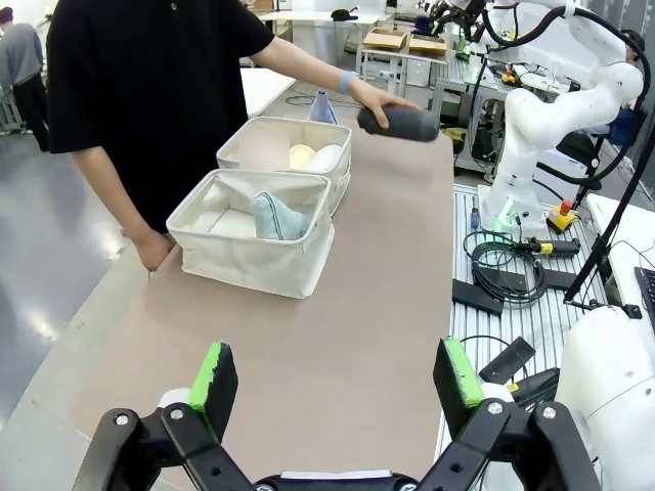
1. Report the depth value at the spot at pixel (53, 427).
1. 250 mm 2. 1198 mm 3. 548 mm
2
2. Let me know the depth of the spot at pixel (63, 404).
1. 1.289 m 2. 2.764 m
1
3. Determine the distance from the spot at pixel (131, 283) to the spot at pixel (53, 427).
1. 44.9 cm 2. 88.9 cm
2
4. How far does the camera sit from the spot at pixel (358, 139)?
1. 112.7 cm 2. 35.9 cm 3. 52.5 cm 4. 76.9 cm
1
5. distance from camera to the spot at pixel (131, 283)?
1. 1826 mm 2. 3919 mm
1
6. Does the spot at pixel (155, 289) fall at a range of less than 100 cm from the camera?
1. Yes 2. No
1
